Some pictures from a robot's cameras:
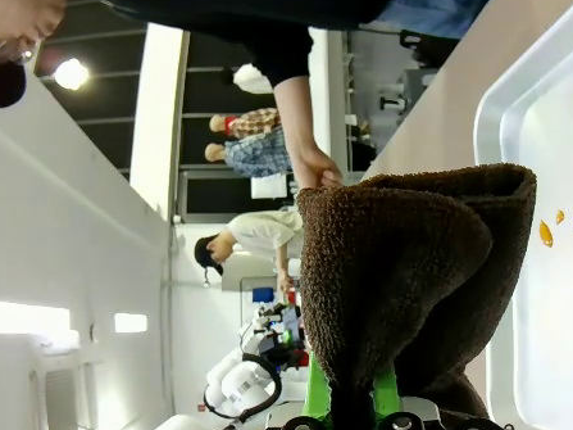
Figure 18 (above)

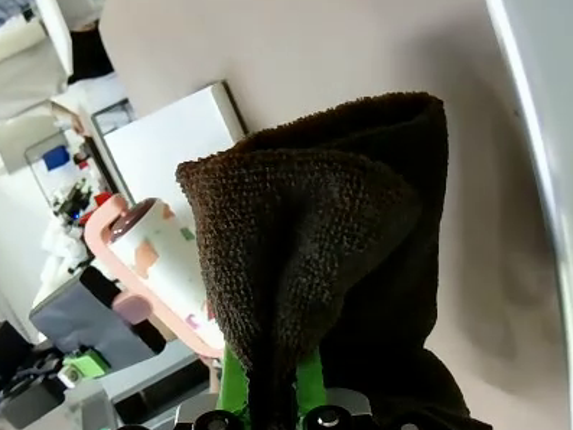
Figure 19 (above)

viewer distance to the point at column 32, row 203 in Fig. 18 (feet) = 9.2
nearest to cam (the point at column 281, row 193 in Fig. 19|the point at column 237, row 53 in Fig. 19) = point at column 281, row 193 in Fig. 19
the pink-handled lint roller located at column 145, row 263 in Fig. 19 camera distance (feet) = 1.0
